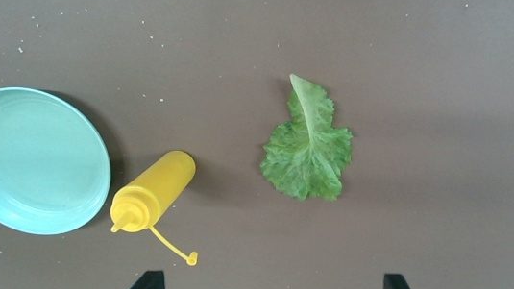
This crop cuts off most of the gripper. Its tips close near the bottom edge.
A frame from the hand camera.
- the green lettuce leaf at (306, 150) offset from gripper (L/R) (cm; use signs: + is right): +2
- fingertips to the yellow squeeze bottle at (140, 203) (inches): 9
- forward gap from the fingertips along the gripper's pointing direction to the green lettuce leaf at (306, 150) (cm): 31
